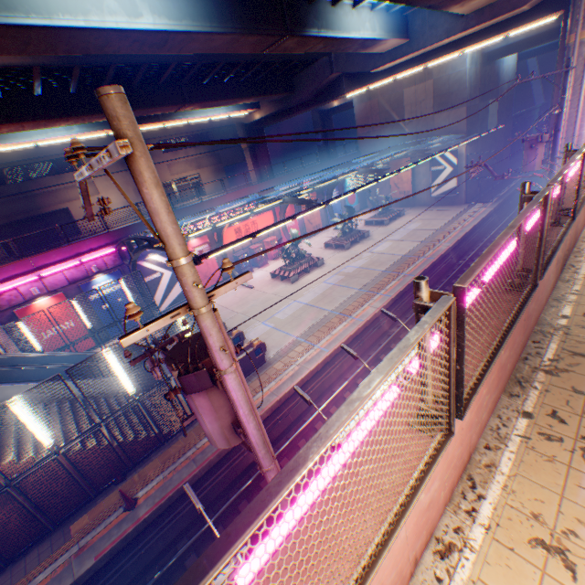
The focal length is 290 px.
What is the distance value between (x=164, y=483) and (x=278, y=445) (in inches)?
170

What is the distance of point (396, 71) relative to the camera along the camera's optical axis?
22.2 metres

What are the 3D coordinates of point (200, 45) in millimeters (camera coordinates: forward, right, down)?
(12000, -3769, -10144)

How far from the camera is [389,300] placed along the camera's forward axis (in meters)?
17.7

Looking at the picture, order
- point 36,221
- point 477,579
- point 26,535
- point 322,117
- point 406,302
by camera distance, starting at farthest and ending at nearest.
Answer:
1. point 322,117
2. point 36,221
3. point 406,302
4. point 26,535
5. point 477,579

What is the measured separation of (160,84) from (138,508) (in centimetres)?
2375

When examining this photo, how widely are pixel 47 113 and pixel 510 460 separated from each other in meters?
24.2

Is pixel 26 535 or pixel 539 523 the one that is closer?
pixel 539 523

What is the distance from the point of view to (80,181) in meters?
3.60

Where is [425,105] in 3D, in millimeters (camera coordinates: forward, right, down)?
(29422, 13378, -18802)

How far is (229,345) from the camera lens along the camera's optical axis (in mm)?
3514

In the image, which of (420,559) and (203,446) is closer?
(420,559)

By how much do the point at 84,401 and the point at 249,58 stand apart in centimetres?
2334

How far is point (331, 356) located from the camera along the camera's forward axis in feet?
48.2

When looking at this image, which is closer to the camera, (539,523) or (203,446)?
(539,523)

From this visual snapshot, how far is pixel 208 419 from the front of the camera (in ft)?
13.6

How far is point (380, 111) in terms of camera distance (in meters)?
32.8

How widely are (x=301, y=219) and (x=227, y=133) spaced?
977 inches

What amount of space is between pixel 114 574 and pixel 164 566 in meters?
1.60

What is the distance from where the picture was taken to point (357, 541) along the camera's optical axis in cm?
181

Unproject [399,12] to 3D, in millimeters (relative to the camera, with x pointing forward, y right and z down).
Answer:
(18469, 6781, -17690)

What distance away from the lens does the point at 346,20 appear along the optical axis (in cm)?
1563

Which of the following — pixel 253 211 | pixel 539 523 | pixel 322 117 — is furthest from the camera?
pixel 322 117
